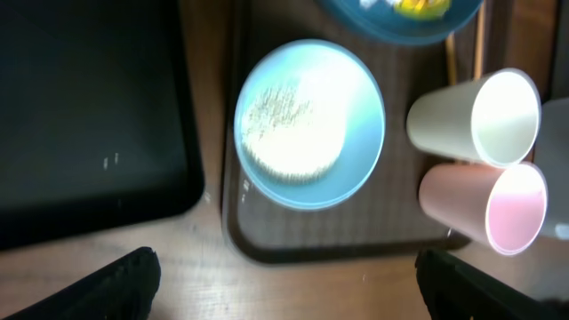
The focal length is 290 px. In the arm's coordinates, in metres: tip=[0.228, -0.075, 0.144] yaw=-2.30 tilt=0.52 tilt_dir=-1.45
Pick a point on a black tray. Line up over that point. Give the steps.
Black tray: at (101, 163)
Where the gripper would land: (219, 187)
Gap right in the image ~ -0.086 m
Gap up in the image ~ 0.023 m
Image right, in the arm's axes = (cos(yaw), sin(yaw)) = (cos(-2.30), sin(-2.30)) = (-0.666, -0.746)
Image up, in the arm's axes = (-sin(yaw), cos(yaw)) = (0.746, -0.666)
Move = gap right * image right + gap up * image up = -0.086 * (-0.666, -0.746) + 0.023 * (0.746, -0.666) = (0.074, 0.049) m
Goal = tip + move = (0.228, -0.075) + (0.074, 0.049) = (0.302, -0.026) m
Distance to move = sqrt(0.074**2 + 0.049**2) = 0.089 m
Lined up before the move (within 0.02 m)? 0.089 >= 0.02, so no
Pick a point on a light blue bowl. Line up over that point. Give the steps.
Light blue bowl: at (315, 59)
Where the gripper would land: (219, 187)
Gap right in the image ~ 0.068 m
Gap up in the image ~ 0.102 m
Image right, in the arm's axes = (cos(yaw), sin(yaw)) = (cos(-2.30), sin(-2.30)) = (-0.666, -0.746)
Image up, in the arm's axes = (-sin(yaw), cos(yaw)) = (0.746, -0.666)
Move = gap right * image right + gap up * image up = 0.068 * (-0.666, -0.746) + 0.102 * (0.746, -0.666) = (0.031, -0.119) m
Goal = tip + move = (0.228, -0.075) + (0.031, -0.119) = (0.259, -0.194) m
Distance to move = sqrt(0.031**2 + (-0.119)**2) = 0.123 m
Lined up before the move (within 0.02 m)? 0.123 >= 0.02, so no
